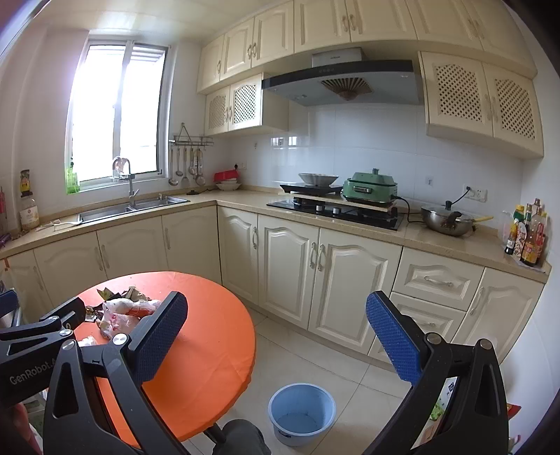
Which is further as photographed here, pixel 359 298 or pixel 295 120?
pixel 295 120

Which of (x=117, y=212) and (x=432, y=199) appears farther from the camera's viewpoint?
(x=117, y=212)

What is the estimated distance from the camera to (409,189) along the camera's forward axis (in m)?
1.160

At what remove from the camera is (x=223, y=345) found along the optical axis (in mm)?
366

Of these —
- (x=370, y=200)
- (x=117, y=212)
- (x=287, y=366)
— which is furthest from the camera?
(x=117, y=212)

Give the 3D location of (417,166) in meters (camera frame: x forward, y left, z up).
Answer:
(1.090, -0.883, 0.398)

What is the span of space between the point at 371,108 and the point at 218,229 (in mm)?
1373

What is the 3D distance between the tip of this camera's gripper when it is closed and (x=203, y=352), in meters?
0.320

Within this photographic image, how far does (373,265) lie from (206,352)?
2.518ft

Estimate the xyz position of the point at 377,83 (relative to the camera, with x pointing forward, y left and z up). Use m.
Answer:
(0.839, -0.534, 0.767)

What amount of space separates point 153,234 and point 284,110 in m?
1.326

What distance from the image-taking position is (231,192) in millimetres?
1818

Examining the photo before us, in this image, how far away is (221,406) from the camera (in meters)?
0.234

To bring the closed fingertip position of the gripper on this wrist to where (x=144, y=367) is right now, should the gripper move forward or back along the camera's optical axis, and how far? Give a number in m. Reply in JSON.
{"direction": "back", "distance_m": 0.068}

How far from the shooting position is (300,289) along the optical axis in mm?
1162

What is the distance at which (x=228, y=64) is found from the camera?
4.456 feet

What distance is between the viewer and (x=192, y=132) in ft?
5.787

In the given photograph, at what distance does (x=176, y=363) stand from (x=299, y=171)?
156.0 cm

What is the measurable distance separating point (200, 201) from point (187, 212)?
0.448 feet

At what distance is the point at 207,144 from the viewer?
1.901 meters

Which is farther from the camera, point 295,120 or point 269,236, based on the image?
point 295,120

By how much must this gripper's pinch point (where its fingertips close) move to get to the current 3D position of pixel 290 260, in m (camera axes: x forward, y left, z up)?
(1.034, -0.080, -0.128)

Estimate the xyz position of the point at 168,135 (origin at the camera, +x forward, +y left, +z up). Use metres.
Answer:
(1.600, 0.937, 0.826)

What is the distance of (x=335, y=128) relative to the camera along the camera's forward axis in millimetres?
1378

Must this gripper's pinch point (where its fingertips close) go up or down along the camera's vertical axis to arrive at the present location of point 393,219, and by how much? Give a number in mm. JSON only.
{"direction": "up", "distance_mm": 89}

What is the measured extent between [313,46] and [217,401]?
153.8 centimetres

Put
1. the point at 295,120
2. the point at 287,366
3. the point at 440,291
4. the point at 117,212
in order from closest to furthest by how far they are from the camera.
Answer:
the point at 440,291
the point at 287,366
the point at 117,212
the point at 295,120
